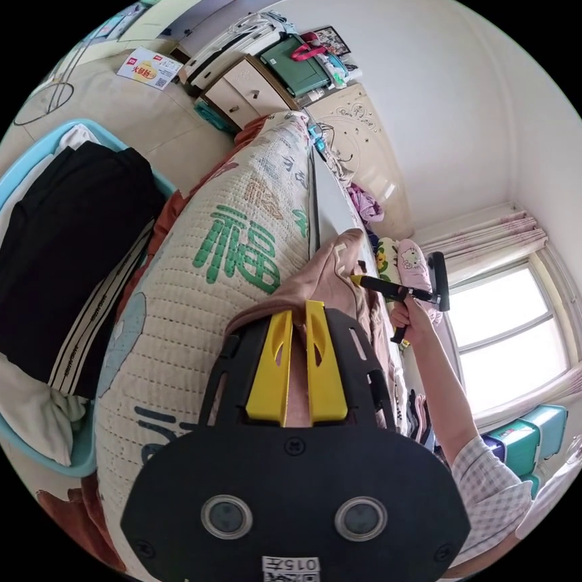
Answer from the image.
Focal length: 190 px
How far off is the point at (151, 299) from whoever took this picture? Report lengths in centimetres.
Roughly 11.9 centimetres from the viewpoint.
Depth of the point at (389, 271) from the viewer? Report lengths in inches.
Roughly 60.2 inches from the viewpoint.
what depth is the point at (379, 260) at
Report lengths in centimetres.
Roughly 162.4 centimetres from the viewpoint.
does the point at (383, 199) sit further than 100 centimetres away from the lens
yep
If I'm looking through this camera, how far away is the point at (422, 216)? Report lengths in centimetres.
200.4 centimetres from the camera.
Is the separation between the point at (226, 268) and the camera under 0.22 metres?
yep
